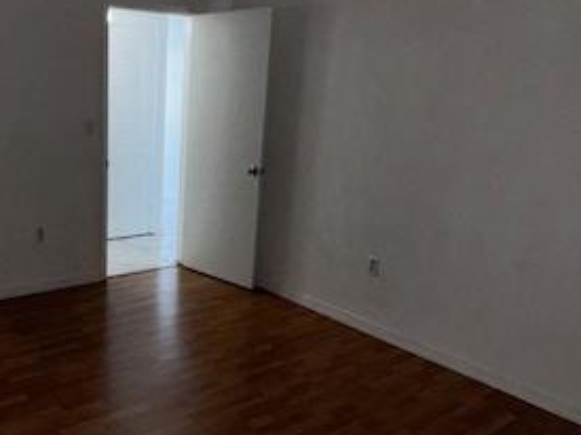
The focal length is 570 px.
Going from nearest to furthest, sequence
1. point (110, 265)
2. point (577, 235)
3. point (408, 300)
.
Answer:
point (577, 235), point (408, 300), point (110, 265)

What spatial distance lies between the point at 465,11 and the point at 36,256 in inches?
115

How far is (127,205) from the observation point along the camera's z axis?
528cm

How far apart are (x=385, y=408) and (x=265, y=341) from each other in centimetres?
83

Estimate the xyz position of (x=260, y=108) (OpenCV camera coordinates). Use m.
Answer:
(-0.24, -0.73, 3.94)

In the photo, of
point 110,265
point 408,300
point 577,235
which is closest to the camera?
point 577,235

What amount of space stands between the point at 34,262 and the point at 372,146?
7.63 ft

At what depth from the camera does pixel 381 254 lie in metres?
3.60

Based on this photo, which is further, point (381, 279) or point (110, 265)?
point (110, 265)

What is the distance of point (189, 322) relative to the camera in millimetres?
3512

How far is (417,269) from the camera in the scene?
3.47 m

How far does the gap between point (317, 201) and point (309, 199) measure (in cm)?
7

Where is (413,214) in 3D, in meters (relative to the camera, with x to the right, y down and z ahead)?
(0.62, -0.01, 3.45)

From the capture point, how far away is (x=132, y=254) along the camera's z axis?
4840mm

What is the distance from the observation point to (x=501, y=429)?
2.79m

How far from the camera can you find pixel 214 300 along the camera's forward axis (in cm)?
394

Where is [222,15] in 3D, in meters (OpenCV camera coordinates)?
(-0.51, -1.41, 4.05)

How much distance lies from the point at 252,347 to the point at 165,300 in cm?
87

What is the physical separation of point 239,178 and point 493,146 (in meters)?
1.66

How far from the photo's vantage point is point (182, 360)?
2991 mm

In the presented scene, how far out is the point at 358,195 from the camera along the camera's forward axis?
12.1 ft

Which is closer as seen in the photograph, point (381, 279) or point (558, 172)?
point (558, 172)
